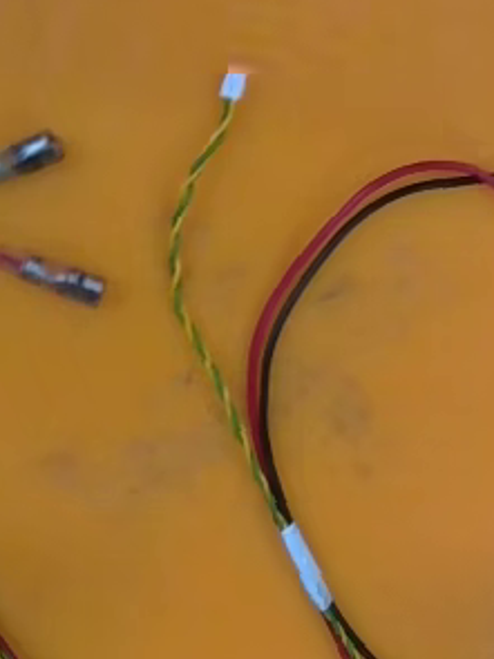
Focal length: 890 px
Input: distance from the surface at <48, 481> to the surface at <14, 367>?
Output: I get 1.1 inches.
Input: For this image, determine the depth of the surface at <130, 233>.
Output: 7.3 inches from the camera.
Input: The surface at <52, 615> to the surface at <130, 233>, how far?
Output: roughly 3.7 inches
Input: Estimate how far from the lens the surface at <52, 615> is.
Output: I'd say 8.2 inches.
